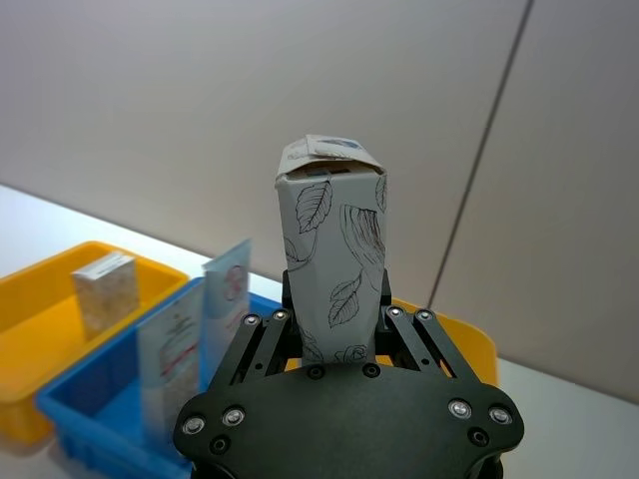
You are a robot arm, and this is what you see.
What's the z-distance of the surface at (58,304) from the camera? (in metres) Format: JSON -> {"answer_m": 0.535}
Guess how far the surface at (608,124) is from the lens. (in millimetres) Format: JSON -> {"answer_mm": 419}
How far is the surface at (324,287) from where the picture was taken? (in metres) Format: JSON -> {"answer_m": 0.129}
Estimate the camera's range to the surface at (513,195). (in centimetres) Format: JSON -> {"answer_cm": 48.6}
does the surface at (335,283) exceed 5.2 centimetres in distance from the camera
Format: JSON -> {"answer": true}
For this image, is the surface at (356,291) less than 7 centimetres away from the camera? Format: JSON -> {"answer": false}
